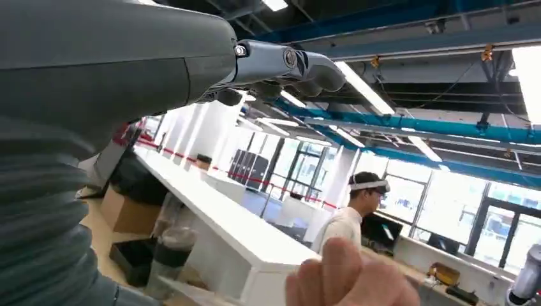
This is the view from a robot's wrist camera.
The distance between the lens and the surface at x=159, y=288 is 64.4cm.
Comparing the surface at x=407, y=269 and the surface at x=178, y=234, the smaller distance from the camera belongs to the surface at x=178, y=234.
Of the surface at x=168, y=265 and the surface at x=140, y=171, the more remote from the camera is the surface at x=140, y=171.
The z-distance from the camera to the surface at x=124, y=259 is 71.8cm.
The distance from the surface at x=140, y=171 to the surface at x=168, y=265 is 44.7cm.
